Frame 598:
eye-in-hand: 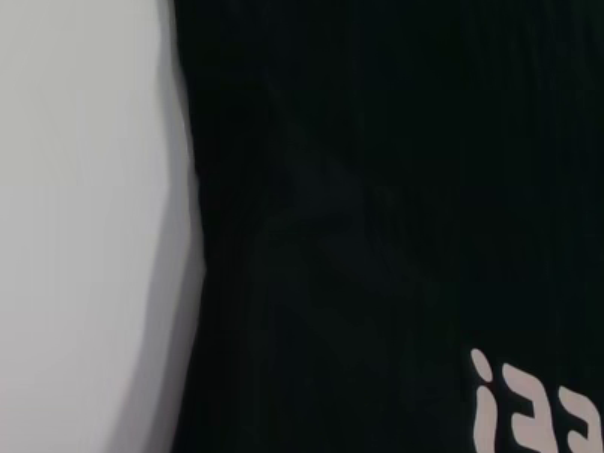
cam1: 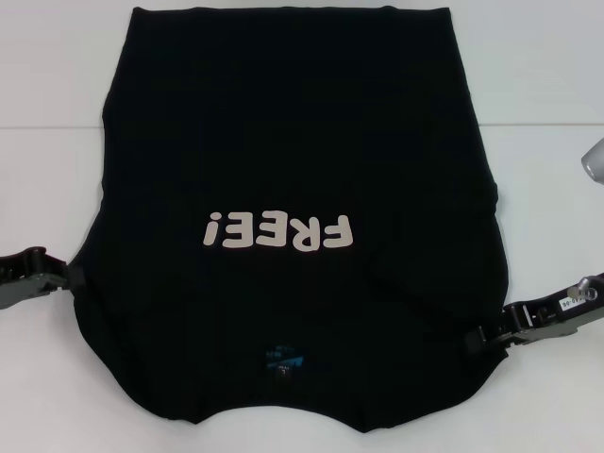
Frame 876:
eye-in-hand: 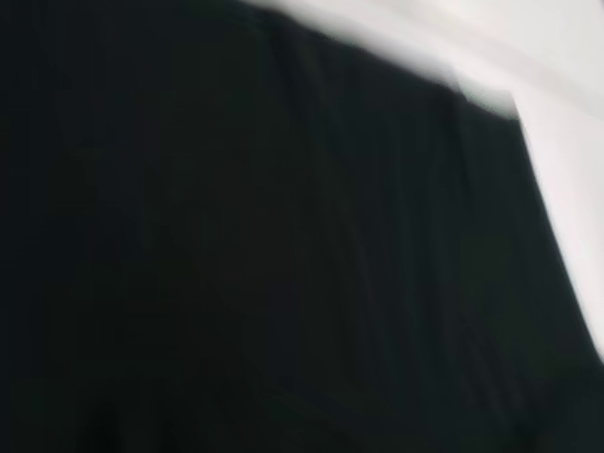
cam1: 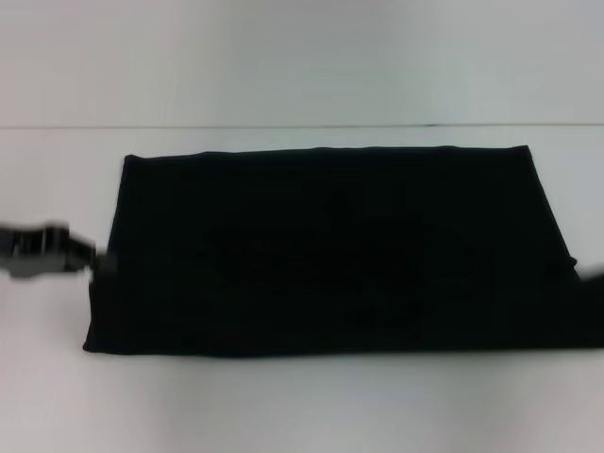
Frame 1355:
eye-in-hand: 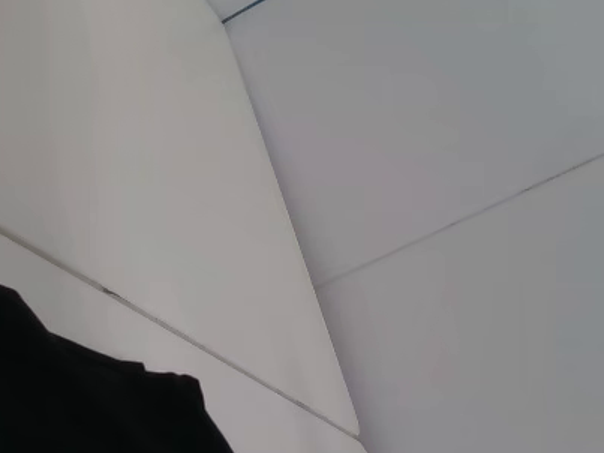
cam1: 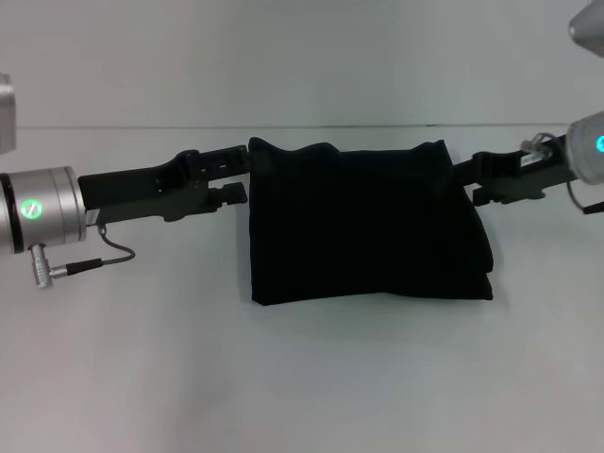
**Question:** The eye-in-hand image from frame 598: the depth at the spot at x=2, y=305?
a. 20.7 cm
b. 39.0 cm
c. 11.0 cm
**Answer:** a

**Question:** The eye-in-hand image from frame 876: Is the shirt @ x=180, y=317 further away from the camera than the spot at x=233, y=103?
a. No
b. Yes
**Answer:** a

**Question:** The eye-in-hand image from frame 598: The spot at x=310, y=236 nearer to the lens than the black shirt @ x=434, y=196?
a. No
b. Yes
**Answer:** b

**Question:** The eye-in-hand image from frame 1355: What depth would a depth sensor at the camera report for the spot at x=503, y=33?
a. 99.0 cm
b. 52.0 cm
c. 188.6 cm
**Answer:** a

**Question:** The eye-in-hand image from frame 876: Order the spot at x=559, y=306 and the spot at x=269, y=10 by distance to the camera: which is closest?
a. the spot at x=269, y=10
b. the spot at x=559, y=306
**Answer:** a

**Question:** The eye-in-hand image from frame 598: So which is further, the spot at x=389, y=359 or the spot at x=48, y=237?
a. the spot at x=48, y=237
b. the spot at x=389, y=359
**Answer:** b

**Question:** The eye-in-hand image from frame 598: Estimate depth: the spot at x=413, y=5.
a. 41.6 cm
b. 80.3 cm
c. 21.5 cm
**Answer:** a

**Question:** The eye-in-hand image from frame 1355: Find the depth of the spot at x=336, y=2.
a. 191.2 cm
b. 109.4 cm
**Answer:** b

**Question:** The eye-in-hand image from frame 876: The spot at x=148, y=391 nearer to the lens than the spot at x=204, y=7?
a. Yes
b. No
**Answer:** a

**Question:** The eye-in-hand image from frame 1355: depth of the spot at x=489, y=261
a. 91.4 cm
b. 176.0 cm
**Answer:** a

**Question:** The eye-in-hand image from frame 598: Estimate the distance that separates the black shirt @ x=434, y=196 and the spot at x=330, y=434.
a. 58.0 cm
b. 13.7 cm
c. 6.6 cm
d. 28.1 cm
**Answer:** b

